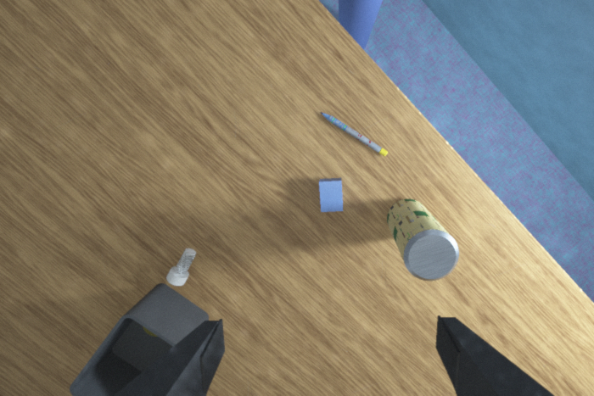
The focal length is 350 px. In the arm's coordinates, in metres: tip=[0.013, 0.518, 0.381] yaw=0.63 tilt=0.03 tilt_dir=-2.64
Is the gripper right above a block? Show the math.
Block: pixel (331, 194)
Spot straight below the gripper: (337, 195)
Gap right in the image ≈ -0.007 m
Gap up in the image ≈ 0.002 m
Image right, in the arm's axes = (cos(yaw), sin(yaw)) = (cos(0.63), sin(0.63)) = (0.808, 0.589)
Image up, in the arm's axes = (-sin(yaw), cos(yaw)) = (-0.589, 0.808)
Move = gap right × image right + gap up × image up = -0.007 × (0.808, 0.589) + 0.002 × (-0.589, 0.808) = (-0.007, -0.003) m
New position = tip + move = (0.013, 0.518) + (-0.007, -0.003) = (0.006, 0.515) m
Distance to move = √((-0.007)² + (-0.003)²) = 0.008 m
Lined up (within 0.02 m)? 0.008 < 0.02, so yes
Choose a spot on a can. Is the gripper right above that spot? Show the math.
Can: pixel (422, 241)
Spot straight below the gripper: (337, 195)
Gap right in the image ≈ 0.081 m
Gap up in the image ≈ -0.018 m
Image right, in the arm's axes = (cos(yaw), sin(yaw)) = (cos(0.63), sin(0.63)) = (0.808, 0.589)
Image up, in the arm's axes = (-sin(yaw), cos(yaw)) = (-0.589, 0.808)
Move = gap right × image right + gap up × image up = 0.081 × (0.808, 0.589) + (-0.018) × (-0.589, 0.808) = (0.076, 0.033) m
New position = tip + move = (0.013, 0.518) + (0.076, 0.033) = (0.089, 0.551) m
Distance to move = √(0.076² + 0.033²) = 0.083 m
Lined up (within 0.02 m)? 0.083 ≥ 0.02, so no
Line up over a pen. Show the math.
Pen: pixel (355, 134)
Spot straight below the gripper: (337, 195)
Gap right in the image ≈ 0.023 m
Gap up in the image ≈ 0.075 m
Image right, in the arm's axes = (cos(yaw), sin(yaw)) = (cos(0.63), sin(0.63)) = (0.808, 0.589)
Image up, in the arm's axes = (-sin(yaw), cos(yaw)) = (-0.589, 0.808)
Move = gap right × image right + gap up × image up = 0.023 × (0.808, 0.589) + 0.075 × (-0.589, 0.808) = (-0.026, 0.074) m
New position = tip + move = (0.013, 0.518) + (-0.026, 0.074) = (-0.013, 0.592) m
Distance to move = √((-0.026)² + 0.074²) = 0.078 m
Already lined up (within 0.02 m)? 0.078 ≥ 0.02, so no
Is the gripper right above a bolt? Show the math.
Bolt: pixel (182, 269)
Spot straight below the gripper: (337, 195)
Gap right in the image ≈ -0.206 m
Gap up in the image ≈ -0.100 m
Image right, in the arm's axes = (cos(yaw), sin(yaw)) = (cos(0.63), sin(0.63)) = (0.808, 0.589)
Image up, in the arm's axes = (-sin(yaw), cos(yaw)) = (-0.589, 0.808)
Move = gap right × image right + gap up × image up = -0.206 × (0.808, 0.589) + (-0.100) × (-0.589, 0.808) = (-0.108, -0.202) m
New position = tip + move = (0.013, 0.518) + (-0.108, -0.202) = (-0.095, 0.316) m
Distance to move = √((-0.108)² + (-0.202)²) = 0.229 m
Lined up (within 0.02 m)? 0.229 ≥ 0.02, so no
